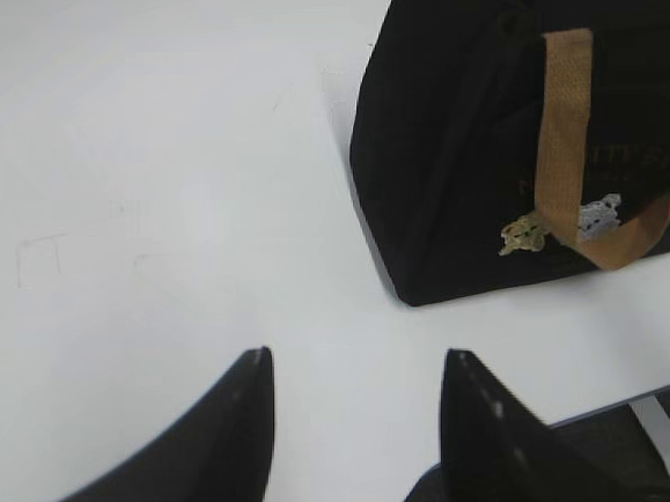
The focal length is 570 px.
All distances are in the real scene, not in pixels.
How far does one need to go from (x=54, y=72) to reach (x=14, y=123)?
69 mm

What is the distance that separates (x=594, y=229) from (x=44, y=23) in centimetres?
54.7

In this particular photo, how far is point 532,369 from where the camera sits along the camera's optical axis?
1.243ft

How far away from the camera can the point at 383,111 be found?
38.9 centimetres

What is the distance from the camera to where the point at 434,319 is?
0.398m

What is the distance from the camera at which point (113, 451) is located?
34.6cm

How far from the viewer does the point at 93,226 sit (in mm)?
437

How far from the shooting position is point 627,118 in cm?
30.6

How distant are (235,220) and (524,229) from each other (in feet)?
0.708

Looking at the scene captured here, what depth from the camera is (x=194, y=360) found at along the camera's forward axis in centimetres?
37.9

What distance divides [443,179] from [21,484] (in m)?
0.298

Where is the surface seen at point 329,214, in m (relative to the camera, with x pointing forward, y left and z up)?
(0.449, 0.005, 0.029)

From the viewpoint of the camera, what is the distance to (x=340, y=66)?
0.550 meters

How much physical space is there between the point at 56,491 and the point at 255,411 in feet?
0.979

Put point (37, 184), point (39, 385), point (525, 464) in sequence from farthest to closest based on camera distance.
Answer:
point (37, 184)
point (39, 385)
point (525, 464)

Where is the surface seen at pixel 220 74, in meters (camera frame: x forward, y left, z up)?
(0.539, 0.108, 0.167)

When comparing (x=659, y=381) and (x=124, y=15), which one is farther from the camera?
(x=124, y=15)

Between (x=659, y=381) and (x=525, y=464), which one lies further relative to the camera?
(x=659, y=381)

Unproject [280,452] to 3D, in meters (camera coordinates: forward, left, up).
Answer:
(0.347, 0.032, -0.121)

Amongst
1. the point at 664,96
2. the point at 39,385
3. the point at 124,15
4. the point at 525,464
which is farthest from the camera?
the point at 124,15

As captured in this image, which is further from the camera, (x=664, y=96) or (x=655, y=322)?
(x=655, y=322)

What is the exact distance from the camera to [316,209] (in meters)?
0.451

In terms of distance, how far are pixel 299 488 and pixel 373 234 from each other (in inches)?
7.34
